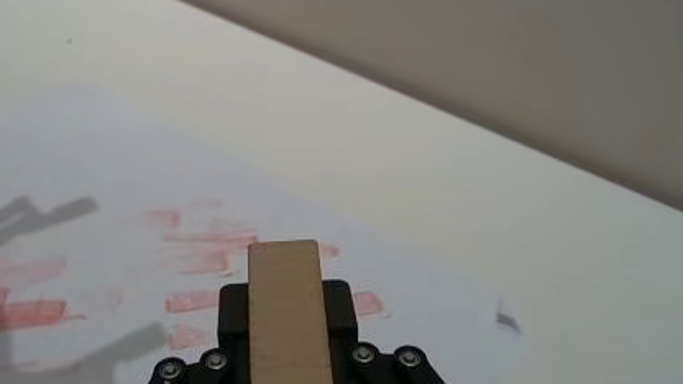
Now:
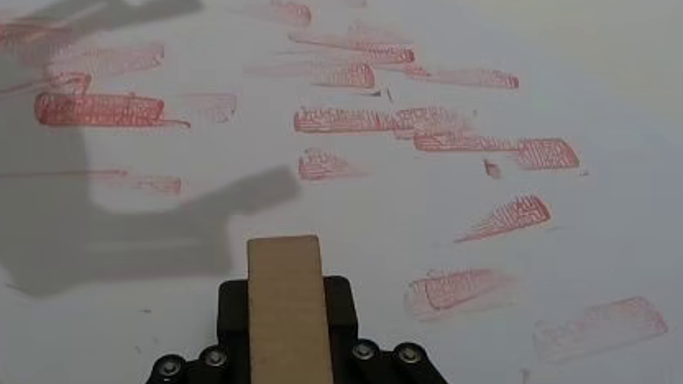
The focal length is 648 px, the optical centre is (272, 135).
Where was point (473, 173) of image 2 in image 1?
hidden
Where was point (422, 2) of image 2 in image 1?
[262, 199]
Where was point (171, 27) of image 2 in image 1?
[71, 242]
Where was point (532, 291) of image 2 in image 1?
out of view
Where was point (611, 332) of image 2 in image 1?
out of view
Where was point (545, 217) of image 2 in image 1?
hidden
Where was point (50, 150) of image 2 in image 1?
out of view
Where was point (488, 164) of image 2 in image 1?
hidden
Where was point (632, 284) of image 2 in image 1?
out of view
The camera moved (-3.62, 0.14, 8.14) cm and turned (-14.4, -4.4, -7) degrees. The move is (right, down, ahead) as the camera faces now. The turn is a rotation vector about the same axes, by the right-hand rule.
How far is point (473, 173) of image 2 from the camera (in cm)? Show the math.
Match in image 1: hidden, so can't triangulate
Estimated depth ≈ 21.3 cm
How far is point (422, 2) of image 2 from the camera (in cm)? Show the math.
Match in image 1: (262, 199)
Lens distortion: small
Corrected for the turn = (262, 199) rotated by (14.4, 4.4, 7) degrees = (314, 37)
Disparity in x = 314 - 422 = -108 px
Pixels from centre = 314 - 272 = 42 px
Depth = (focal length × move right - pixels from centre × move ahead) / disparity = (648 × (-3.62) - 42 × 8.14) / (-108) = (-2345.76 - 341.88) / (-108) = -2687.64 / (-108) = 24.9 cm
